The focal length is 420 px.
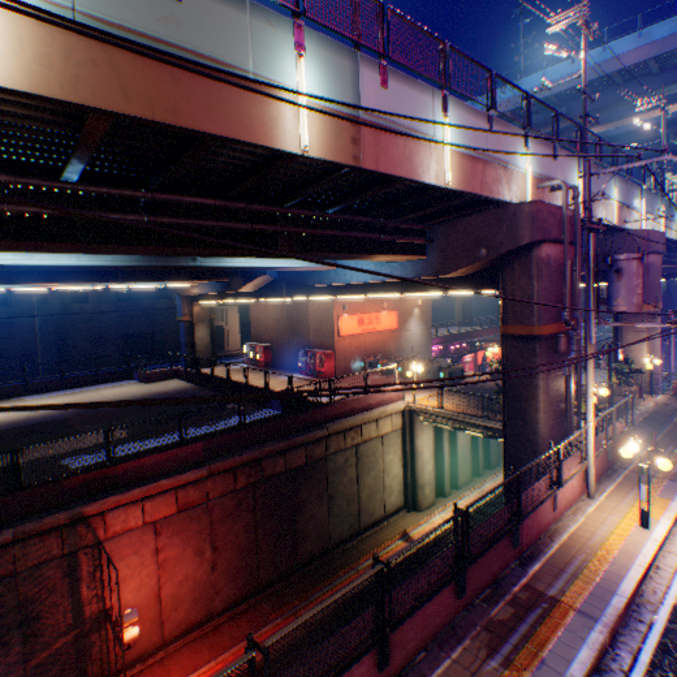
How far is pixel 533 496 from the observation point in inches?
442

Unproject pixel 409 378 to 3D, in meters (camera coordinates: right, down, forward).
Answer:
(5.06, 2.77, 30.46)

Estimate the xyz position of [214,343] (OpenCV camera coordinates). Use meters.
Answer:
(-11.91, 0.33, 39.35)

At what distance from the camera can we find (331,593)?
59.5 feet

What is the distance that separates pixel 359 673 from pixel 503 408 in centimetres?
1192

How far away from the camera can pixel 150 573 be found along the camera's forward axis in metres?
15.0

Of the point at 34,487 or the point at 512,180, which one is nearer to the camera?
the point at 34,487

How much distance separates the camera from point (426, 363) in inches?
1150

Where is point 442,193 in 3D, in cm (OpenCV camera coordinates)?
(337, -480, 1357)

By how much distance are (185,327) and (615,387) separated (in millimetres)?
32483

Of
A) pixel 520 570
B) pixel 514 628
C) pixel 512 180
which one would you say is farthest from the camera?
pixel 512 180

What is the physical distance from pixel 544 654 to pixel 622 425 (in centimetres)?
1137

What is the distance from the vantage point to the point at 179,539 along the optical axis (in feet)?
51.1

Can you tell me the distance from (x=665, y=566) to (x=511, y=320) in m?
7.82

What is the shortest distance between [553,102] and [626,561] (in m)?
44.6

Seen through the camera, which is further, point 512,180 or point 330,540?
point 330,540

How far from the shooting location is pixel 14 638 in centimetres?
1237

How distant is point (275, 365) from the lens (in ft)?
123

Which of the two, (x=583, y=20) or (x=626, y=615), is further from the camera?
(x=583, y=20)

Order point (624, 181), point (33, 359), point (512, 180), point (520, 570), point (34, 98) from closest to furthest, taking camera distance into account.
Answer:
1. point (34, 98)
2. point (520, 570)
3. point (512, 180)
4. point (624, 181)
5. point (33, 359)

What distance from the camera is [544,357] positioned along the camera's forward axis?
48.6ft

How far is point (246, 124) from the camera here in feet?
24.0

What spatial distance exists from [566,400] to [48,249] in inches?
658
